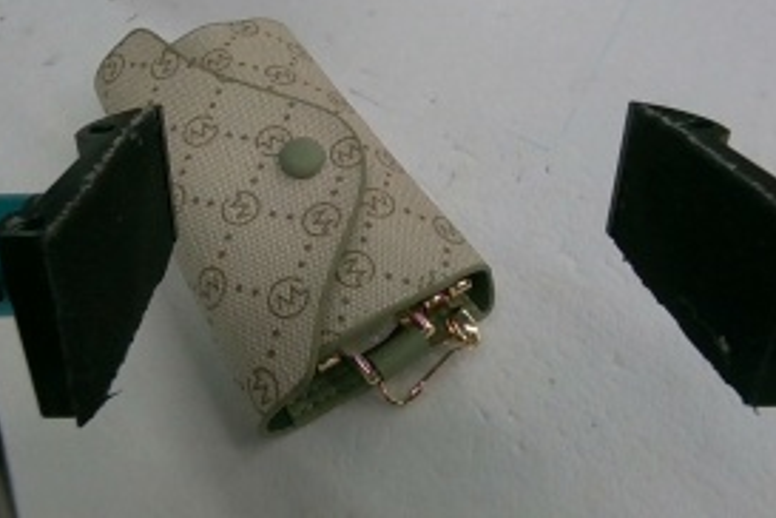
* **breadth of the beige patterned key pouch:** 5.3 centimeters
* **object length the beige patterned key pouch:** 10.9 centimeters
